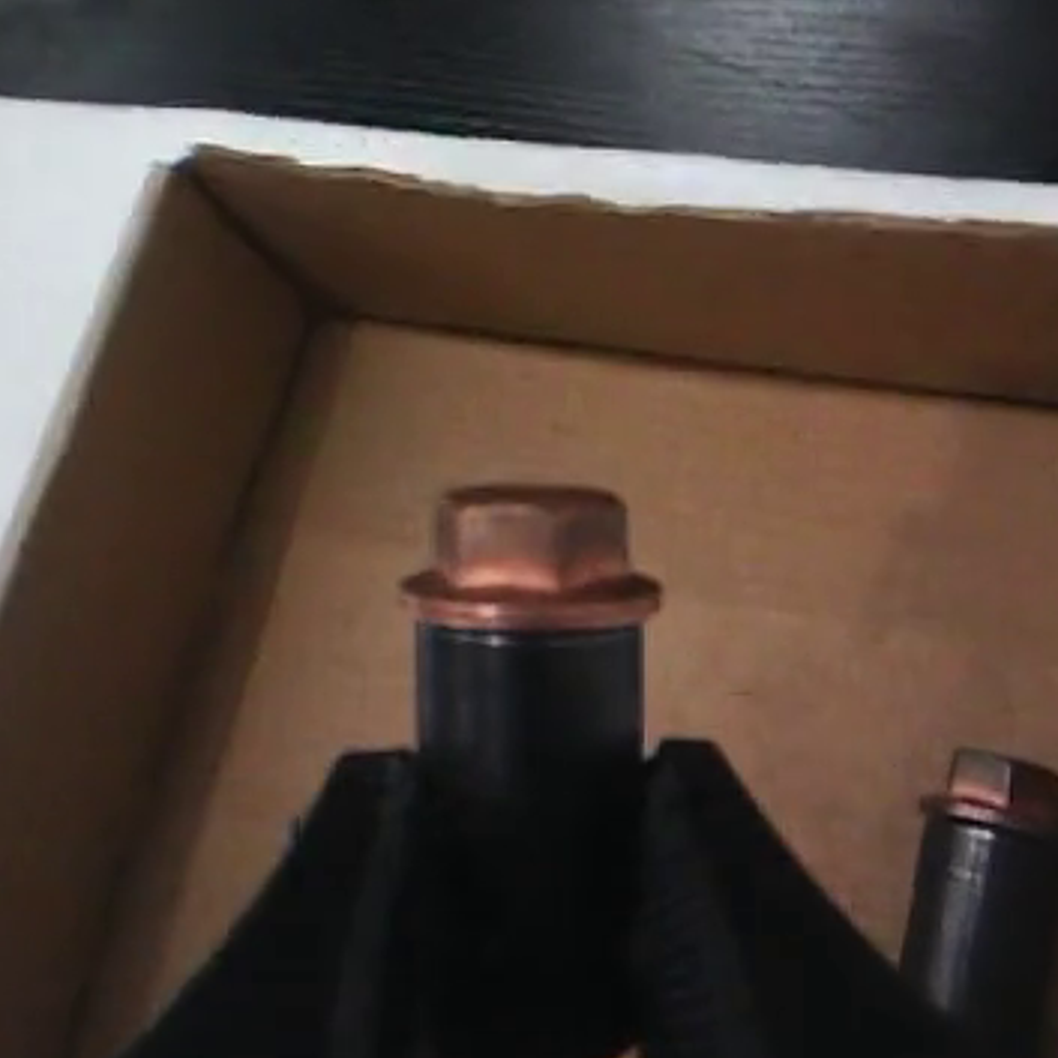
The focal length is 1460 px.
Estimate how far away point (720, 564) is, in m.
0.256
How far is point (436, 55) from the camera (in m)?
0.331
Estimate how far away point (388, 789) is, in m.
0.107
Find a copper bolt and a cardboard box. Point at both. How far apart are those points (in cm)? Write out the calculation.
Copper bolt: pixel (531, 555), depth ≈ 10.5 cm
Cardboard box: pixel (906, 451), depth ≈ 25.6 cm
Gap in the image plane ≈ 6.7 cm
Depth gap = 25.6 - 10.5 = 15.1 cm
Straight-line distance = √(gap in the image plane² + depth gap²) = √(6.7² + 15.1²) = 16.5 cm
